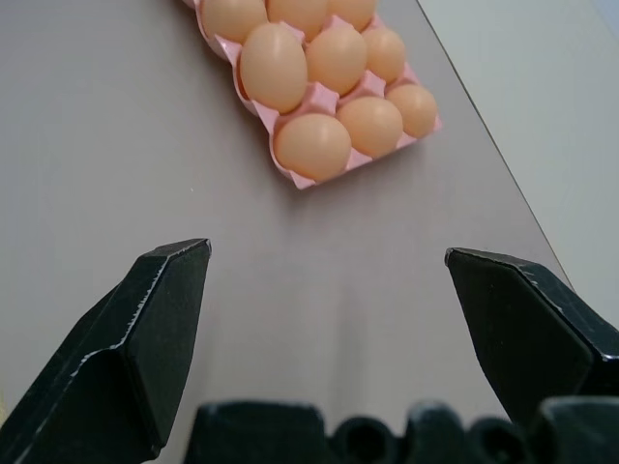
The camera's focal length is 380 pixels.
(1) I want to know how far point (195,245) is from the camera. Use cm. Roughly is fine. Digits only.
Solution: 9
(2) Give me the depth of point (401,58). Use cm. Roughly is fine. Digits only.
Solution: 27
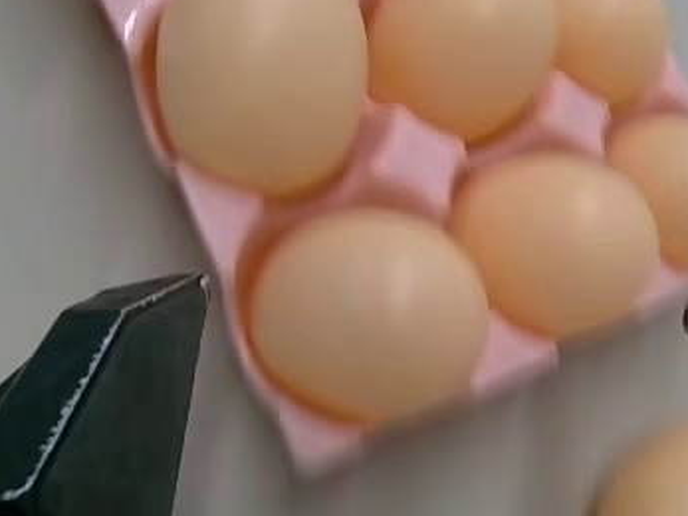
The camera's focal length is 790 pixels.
(3) I want to know how far point (312,169) is from the camera. Use cm. Roughly is fine. Digits only.
Solution: 15
(4) Give me the depth of point (104,427). Use cm. Roughly is fine. Digits only.
Solution: 7
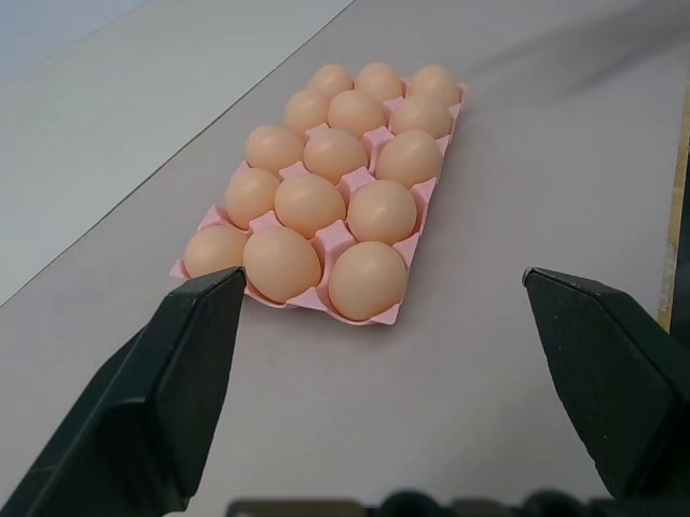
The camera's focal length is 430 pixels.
(5) I want to know how far point (307,396) is from the camera. Use cm. Roughly is fine. Digits only.
Solution: 21
(6) Give me the depth of point (400,171). Use cm. Roughly is fine. Digits only.
Solution: 25
